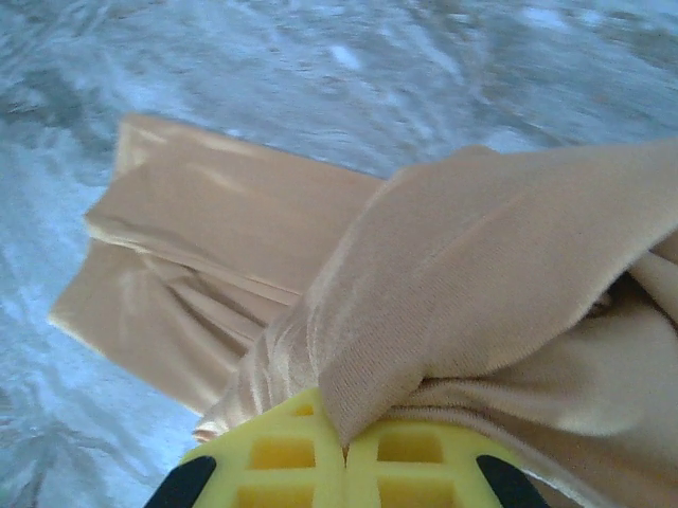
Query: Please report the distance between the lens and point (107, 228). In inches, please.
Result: 14.1 inches
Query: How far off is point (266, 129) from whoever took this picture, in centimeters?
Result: 34.8 centimeters
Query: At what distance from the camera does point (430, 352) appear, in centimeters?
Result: 7.0 centimeters
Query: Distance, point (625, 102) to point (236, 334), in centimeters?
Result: 33.5 centimeters
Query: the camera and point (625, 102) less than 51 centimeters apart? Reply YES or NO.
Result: YES
